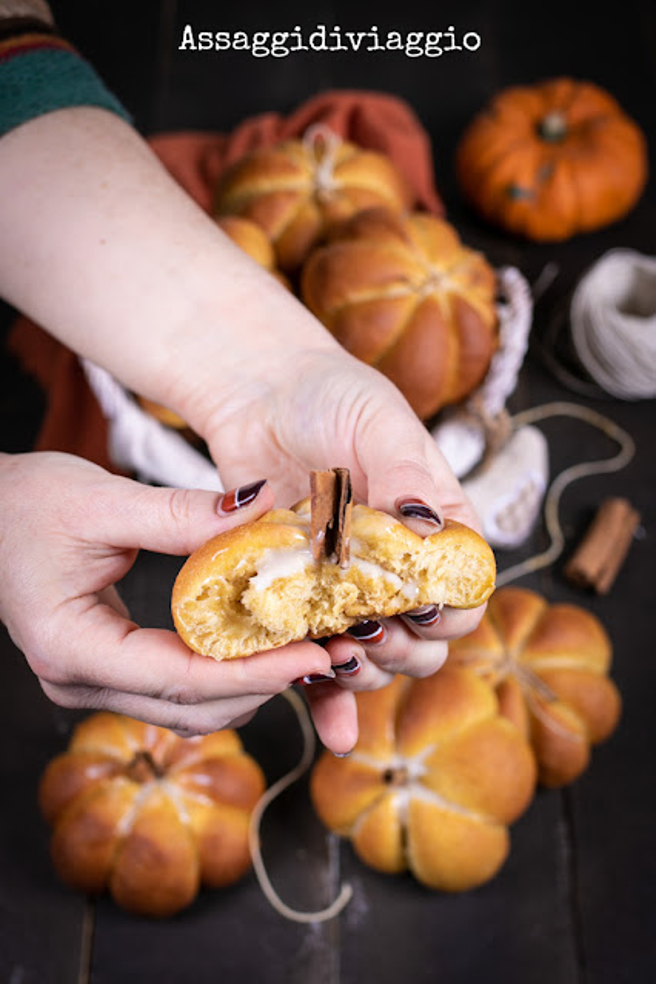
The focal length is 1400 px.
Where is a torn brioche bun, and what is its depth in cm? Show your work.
Position in the image: (319, 595)
Endpoints: (171, 604), (492, 555)
Size in the image = sqrt((492 - 171)**2 + (604 - 555)**2) = 325 px
True size ~ 9.8 cm
Distance from the camera = focal length * true size / size in the image = 1400 * 9.8 / 325 = 42.2 cm
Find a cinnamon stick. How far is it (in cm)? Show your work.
Position in the image: (330, 515)
Endpoints: (330, 468), (331, 559)
Size in the image = sqrt((331 - 330)**2 + (559 - 468)**2) = 91 px
True size ~ 2.6 cm
Distance from the camera = focal length * true size / size in the image = 1400 * 2.6 / 91 = 40.0 cm
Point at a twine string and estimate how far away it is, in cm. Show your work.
Position in the image: (257, 826)
Endpoints: (285, 690), (294, 921)
Size in the image = sqrt((294 - 285)**2 + (921 - 690)**2) = 231 px
True size ~ 9.8 cm
Distance from the camera = focal length * true size / size in the image = 1400 * 9.8 / 231 = 59.4 cm
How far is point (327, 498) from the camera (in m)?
0.41
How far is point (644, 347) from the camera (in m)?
0.67
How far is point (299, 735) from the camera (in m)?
0.61
